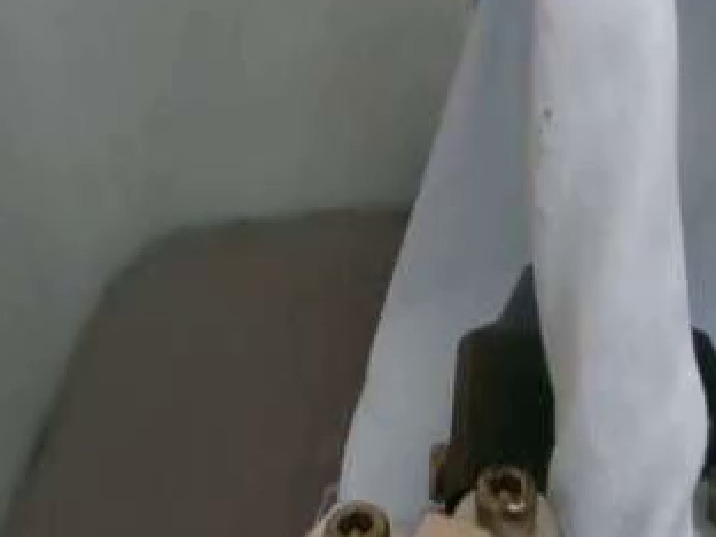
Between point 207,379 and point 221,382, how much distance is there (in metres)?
0.011

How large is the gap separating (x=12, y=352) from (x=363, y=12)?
1.050 ft

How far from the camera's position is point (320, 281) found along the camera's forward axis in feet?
2.063

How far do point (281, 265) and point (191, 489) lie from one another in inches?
6.28

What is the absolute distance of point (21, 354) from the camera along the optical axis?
0.606 meters

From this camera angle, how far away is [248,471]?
1.832ft

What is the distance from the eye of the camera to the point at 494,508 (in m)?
0.095

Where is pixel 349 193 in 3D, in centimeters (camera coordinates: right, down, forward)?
(-0.3, -4.7, 65.0)

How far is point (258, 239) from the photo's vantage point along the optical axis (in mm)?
669

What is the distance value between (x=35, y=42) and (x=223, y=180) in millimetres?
153

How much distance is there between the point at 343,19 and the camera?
57.0cm

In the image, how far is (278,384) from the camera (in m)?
0.590

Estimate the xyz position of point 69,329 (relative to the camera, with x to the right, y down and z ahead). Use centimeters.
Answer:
(-22.8, 3.9, 65.4)

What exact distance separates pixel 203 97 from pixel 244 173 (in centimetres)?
5.9

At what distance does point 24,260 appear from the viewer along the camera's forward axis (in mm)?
605

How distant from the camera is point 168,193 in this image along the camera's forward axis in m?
0.677

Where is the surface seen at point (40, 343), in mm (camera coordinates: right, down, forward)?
(-239, 45, 623)

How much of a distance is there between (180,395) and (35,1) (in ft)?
0.770
